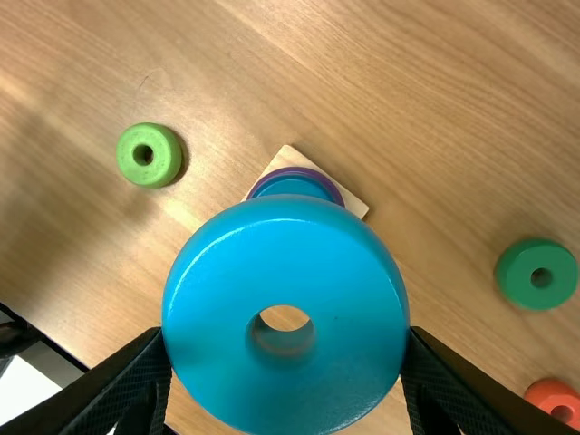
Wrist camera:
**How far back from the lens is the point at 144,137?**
The camera is 28.2 cm from the point at 144,137.

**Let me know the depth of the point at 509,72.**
It's roughly 26.9 cm from the lens.

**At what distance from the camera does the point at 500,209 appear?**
Somewhere near 28.5 cm.

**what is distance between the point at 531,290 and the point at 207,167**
About 27.9 cm apart.

